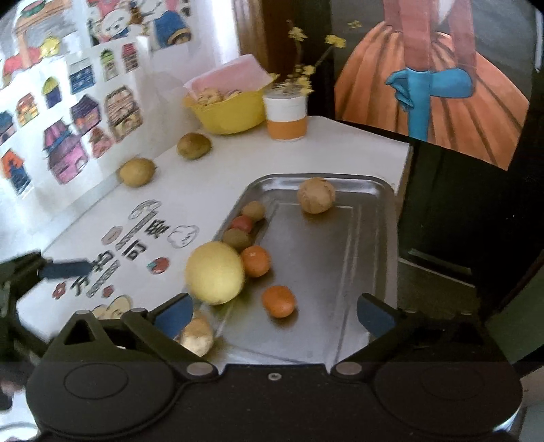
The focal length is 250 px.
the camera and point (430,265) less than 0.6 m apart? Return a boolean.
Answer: False
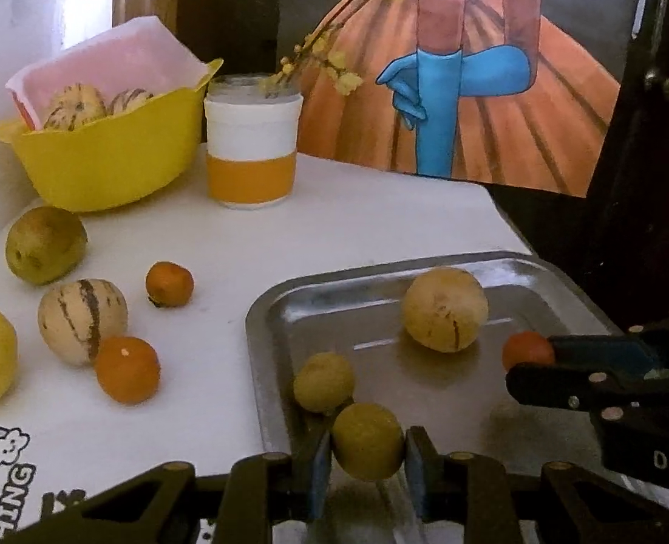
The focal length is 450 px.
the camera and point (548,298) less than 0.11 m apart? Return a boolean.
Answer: False
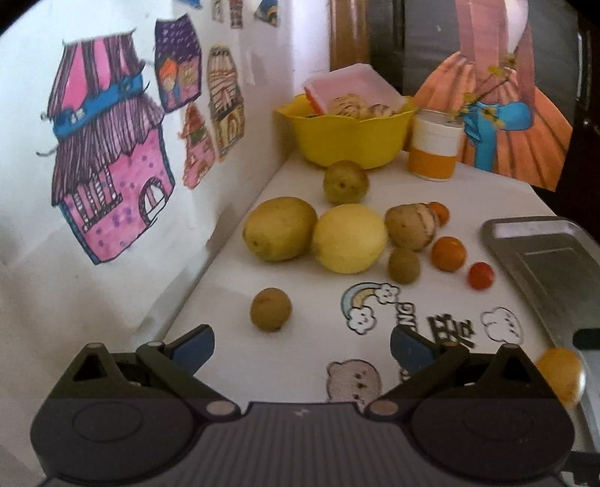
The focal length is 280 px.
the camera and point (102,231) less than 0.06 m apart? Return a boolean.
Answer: False
